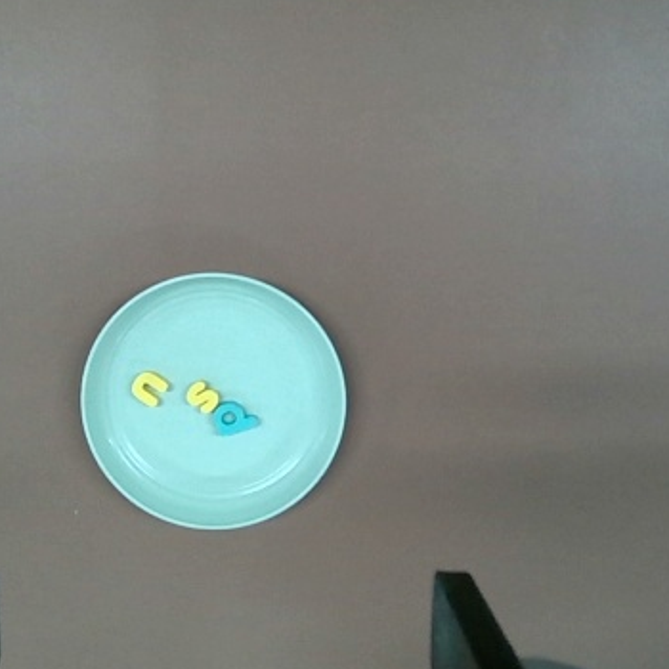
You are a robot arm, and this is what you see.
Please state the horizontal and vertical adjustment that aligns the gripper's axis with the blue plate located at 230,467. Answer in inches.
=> Move 0.7 in to the left and 4.2 in down.
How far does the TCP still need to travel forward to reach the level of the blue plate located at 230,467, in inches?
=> 16.1 in ahead.
